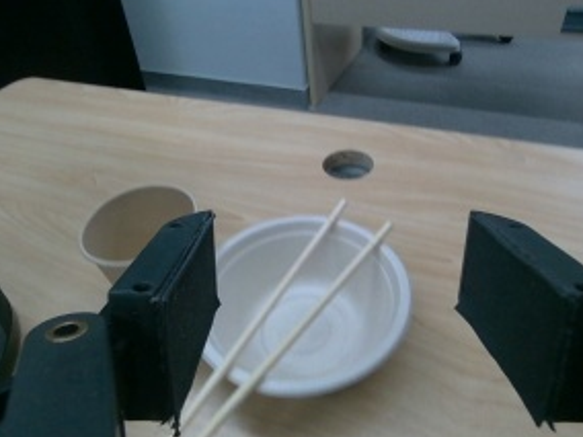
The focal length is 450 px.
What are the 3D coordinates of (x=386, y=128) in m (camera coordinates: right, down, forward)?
(0.105, -0.099, 0.486)

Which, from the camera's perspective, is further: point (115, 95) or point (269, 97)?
point (269, 97)

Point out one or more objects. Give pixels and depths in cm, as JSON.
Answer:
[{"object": "tan paper cup", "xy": [136, 230], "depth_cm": 31.5}, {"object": "bowl", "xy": [329, 310], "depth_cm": 31.1}]

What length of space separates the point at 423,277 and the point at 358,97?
5.039 ft

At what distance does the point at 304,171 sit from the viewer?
0.442 metres

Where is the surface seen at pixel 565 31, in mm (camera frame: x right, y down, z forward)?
(777, -530, 1233)

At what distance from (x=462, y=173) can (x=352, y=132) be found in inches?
5.09

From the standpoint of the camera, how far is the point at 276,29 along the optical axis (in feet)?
5.175

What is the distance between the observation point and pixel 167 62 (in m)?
1.879

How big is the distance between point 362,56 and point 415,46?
0.280 metres

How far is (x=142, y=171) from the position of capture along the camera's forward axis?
471 millimetres

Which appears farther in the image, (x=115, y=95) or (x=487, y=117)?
(x=487, y=117)

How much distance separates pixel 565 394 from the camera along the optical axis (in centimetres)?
7.0

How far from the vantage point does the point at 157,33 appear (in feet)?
5.878

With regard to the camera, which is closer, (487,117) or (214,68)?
(487,117)

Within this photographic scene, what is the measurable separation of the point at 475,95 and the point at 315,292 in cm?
162.2

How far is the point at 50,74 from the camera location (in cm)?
163.4

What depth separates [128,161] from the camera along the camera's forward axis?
489 millimetres
